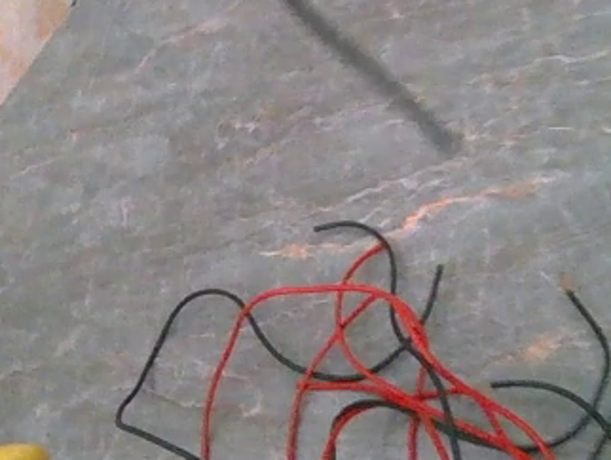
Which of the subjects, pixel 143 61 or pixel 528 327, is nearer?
pixel 528 327

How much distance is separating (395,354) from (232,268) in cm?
13.5

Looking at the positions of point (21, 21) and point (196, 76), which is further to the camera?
point (21, 21)

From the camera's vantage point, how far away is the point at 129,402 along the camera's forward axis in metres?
0.454

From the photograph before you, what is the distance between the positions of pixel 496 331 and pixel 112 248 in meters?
0.285

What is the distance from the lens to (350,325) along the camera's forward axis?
41.8 cm

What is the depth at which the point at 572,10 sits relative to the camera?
0.475 meters

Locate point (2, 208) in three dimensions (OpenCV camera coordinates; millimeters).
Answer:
(-240, -18, 618)

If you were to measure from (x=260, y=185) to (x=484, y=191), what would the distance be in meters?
0.157

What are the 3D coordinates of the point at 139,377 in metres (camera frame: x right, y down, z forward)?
(-0.099, 0.088, 0.463)

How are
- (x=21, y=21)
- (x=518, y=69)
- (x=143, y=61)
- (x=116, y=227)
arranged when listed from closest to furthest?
(x=518, y=69), (x=116, y=227), (x=143, y=61), (x=21, y=21)

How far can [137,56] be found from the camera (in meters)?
0.662

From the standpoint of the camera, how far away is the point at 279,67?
569 millimetres

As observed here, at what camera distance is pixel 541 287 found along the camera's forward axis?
1.242 ft

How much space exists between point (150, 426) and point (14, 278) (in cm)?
19.1

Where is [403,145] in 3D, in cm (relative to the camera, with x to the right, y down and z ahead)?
(6.3, -5.5, 47.3)

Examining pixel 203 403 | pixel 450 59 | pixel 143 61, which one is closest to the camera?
pixel 203 403

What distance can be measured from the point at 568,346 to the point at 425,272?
91mm

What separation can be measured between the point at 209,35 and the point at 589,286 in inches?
15.68

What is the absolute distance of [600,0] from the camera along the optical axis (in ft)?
1.539

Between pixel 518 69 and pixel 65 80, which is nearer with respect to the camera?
pixel 518 69

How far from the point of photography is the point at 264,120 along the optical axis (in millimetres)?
543

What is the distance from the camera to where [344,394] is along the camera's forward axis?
39.6 cm
